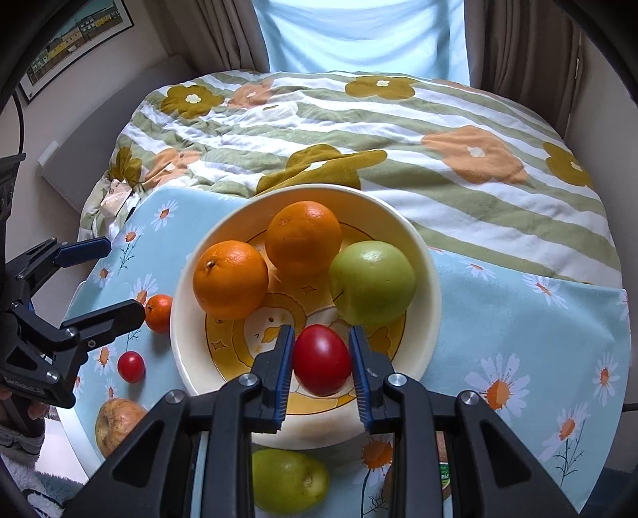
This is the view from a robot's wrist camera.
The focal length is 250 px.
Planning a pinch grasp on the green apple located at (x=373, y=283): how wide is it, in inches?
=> About 2.1 inches, judging by the image.
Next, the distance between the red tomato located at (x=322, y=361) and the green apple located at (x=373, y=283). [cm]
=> It's about 5.6 centimetres.
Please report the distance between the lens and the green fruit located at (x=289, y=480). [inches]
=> Estimated at 3.8 inches.
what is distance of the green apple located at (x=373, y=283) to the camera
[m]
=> It's roughly 0.133 metres from the lens.
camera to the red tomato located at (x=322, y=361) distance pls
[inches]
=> I'd say 3.8 inches.
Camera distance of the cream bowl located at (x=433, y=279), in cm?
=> Looks like 14.4 centimetres.
